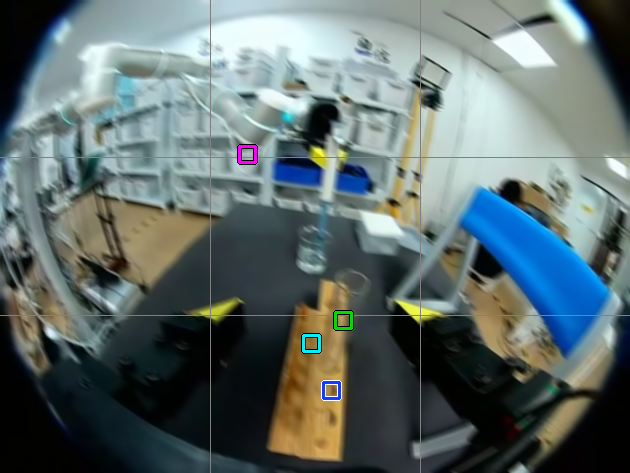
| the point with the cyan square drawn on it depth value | 26.8 centimetres |
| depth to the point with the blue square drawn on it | 15.4 centimetres |
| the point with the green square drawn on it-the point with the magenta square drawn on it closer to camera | The point with the green square drawn on it |
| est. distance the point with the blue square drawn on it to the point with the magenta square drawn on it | 191.4 centimetres |
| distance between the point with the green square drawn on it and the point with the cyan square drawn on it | 16.7 centimetres |
